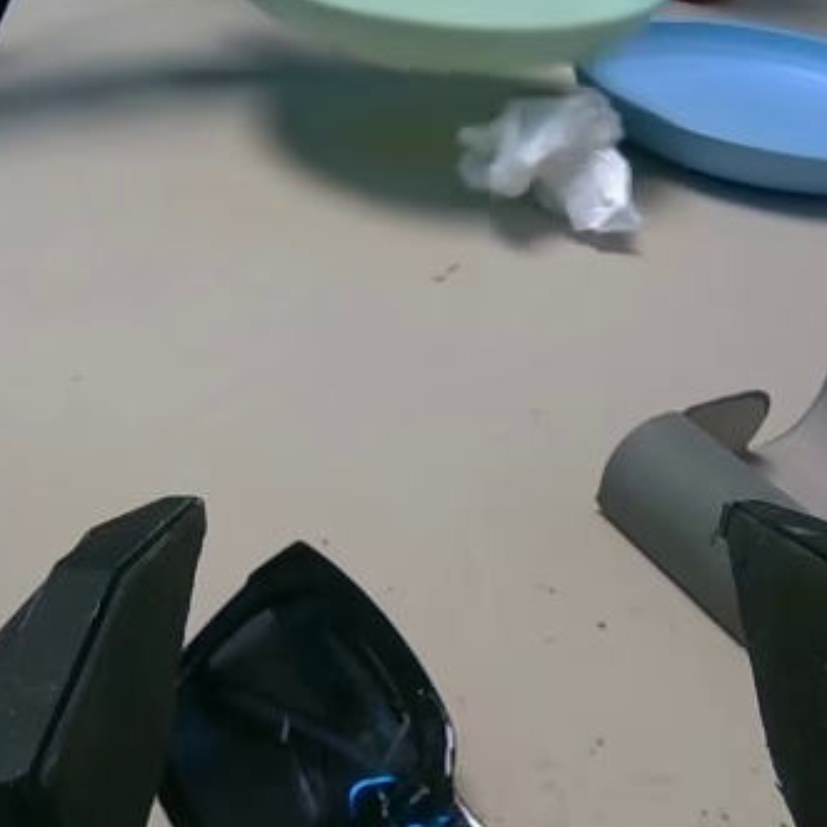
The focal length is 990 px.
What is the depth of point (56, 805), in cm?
7.7
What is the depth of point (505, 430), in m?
0.272
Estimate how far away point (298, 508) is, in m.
0.239
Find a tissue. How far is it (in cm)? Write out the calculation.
Position in the image: (558, 153)
Edges: (469, 185), (624, 157)
Span in pixels = sqrt((624 - 469)**2 + (185 - 157)**2) = 158 px
True span ~ 5.9 cm
Distance = focal length * true span / span in pixels = 990 * 5.9 / 158 = 37.0 cm
